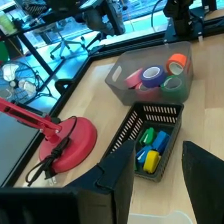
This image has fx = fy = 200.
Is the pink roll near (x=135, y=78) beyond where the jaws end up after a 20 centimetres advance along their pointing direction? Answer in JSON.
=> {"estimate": true}
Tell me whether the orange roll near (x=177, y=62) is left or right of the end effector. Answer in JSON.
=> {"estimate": "right"}
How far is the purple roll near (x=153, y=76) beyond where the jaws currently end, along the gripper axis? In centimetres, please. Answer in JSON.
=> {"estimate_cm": 38.8}
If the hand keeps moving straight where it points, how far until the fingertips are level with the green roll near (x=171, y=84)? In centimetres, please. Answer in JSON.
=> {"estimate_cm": 37.9}
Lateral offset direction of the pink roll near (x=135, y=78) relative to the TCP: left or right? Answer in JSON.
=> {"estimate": "left"}
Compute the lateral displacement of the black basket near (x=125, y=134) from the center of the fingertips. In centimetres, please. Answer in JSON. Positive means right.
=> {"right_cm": -3.8}
